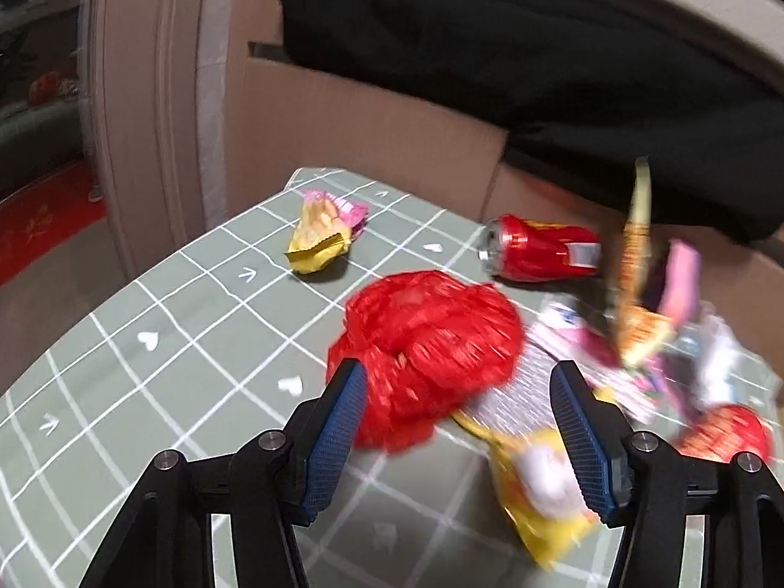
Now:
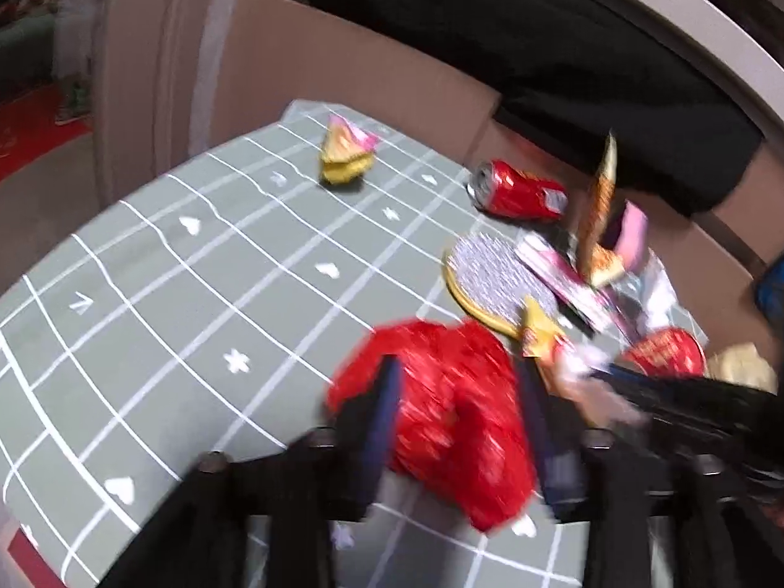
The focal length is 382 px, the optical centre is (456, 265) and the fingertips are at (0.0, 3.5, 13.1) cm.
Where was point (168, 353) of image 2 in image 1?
[118, 484]
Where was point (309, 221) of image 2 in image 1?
[276, 325]
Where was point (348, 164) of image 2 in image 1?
[313, 252]
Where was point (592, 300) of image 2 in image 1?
[629, 386]
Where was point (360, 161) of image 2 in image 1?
[330, 247]
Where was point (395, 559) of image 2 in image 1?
out of view
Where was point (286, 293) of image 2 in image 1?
[239, 417]
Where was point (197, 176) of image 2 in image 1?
[162, 280]
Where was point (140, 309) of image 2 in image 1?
[96, 433]
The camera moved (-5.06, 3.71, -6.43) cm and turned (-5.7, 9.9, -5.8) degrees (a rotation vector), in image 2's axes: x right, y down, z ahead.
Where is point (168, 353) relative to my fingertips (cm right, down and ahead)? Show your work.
In image 1: (118, 484)
Lens distortion: too large to triangulate
Depth by eye ≈ 15.5 cm
Right of the camera ≈ -15.3 cm
Down from the camera ≈ 4.6 cm
Offset = (right, down, depth) - fingertips = (-15.3, 4.6, 15.5) - (0.0, 3.5, 13.1) = (-15.3, 1.1, 2.4) cm
Between the fingers? no
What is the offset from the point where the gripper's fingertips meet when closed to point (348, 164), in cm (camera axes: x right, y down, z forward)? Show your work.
In image 1: (313, 252)
Lens distortion: small
Without the rotation = (313, 252) rotated by (5.7, -9.9, 5.8) degrees = (234, 191)
Parallax in x = 234 - 348 = -114 px
Pixels from centre = 234 - 456 = -222 px
Depth = (focal length × move right - pixels from centre × move ahead) / parallax = (382 × (-5.06) - (-222) × (-6.43)) / (-114) = (-1932.92 - 1427.46) / (-114) = -3360.38 / (-114) = 29.5 cm
Right of the camera ≈ -8.9 cm
Down from the camera ≈ -8.3 cm
Offset = (right, down, depth) - fingertips = (-8.9, -8.3, 29.5) - (0.0, 3.5, 13.1) = (-8.9, -11.8, 16.4) cm
Between the fingers? no
